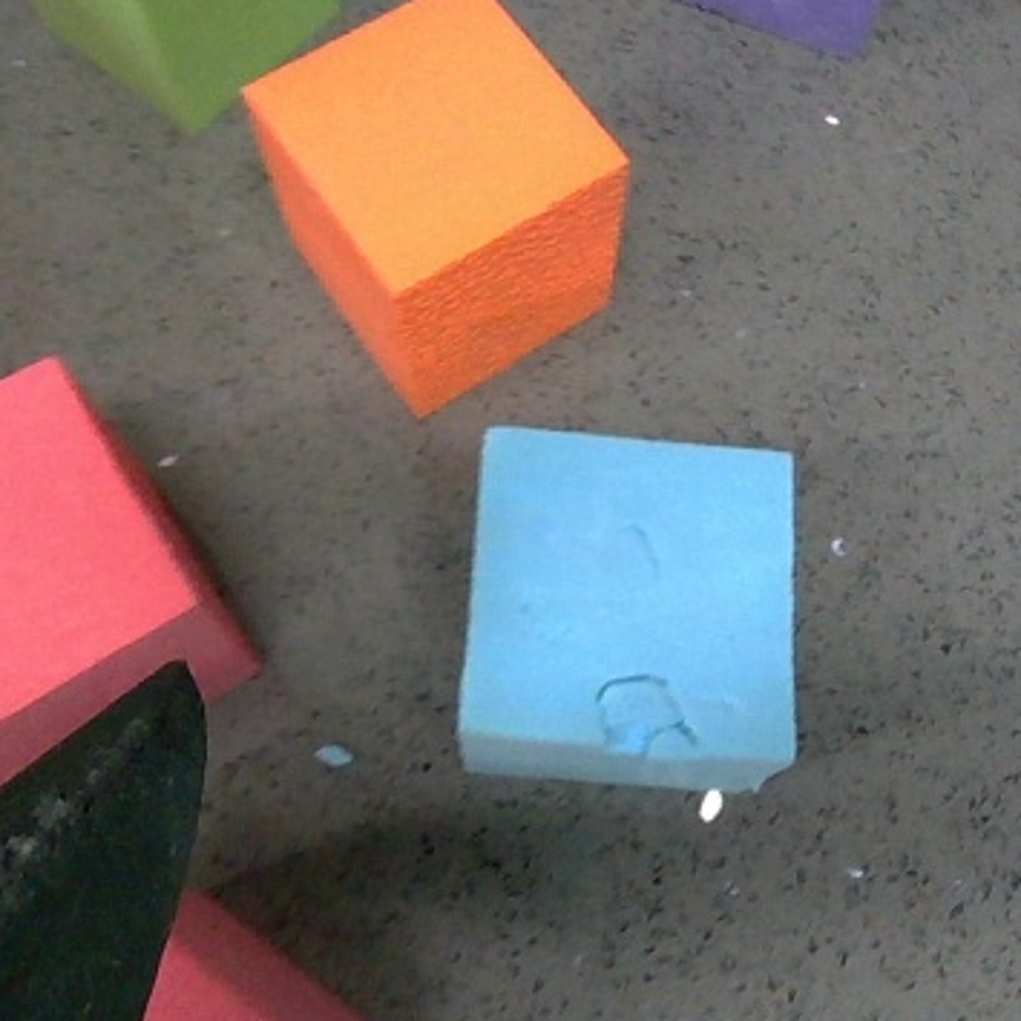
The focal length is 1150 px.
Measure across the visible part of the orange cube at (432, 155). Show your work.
Real size ≈ 8.2 cm
Endpoints: (354, 30), (548, 339)
Size in pixels = √((548 - 354)² + (339 - 30)²) = 365 px
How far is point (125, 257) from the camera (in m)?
0.29
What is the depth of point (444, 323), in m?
0.25
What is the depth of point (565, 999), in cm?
23.2
